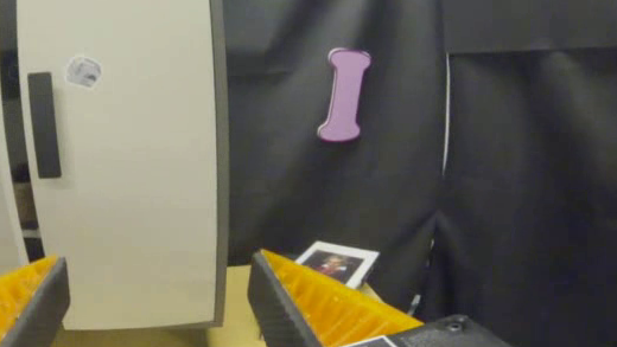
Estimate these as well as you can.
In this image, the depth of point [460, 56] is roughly 1.091 meters.
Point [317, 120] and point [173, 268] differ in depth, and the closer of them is point [173, 268].
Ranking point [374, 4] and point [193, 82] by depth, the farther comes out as point [374, 4].
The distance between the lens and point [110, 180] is 0.439 meters.
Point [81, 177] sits 0.417 meters from the camera.
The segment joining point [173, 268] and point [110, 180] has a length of 0.188 meters.
